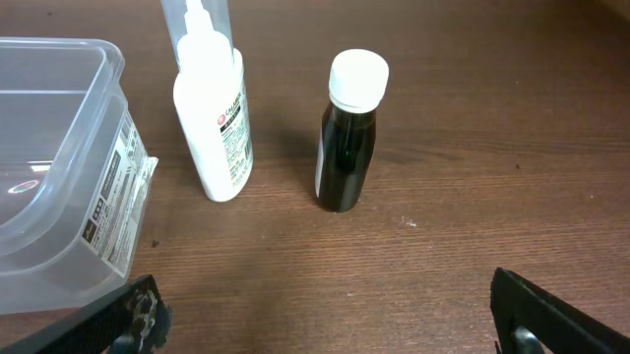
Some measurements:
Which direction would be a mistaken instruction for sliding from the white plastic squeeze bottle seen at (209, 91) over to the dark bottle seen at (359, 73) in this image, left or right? left
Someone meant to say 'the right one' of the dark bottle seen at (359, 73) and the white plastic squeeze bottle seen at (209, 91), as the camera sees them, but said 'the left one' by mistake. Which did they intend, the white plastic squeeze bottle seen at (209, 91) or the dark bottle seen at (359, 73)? the dark bottle
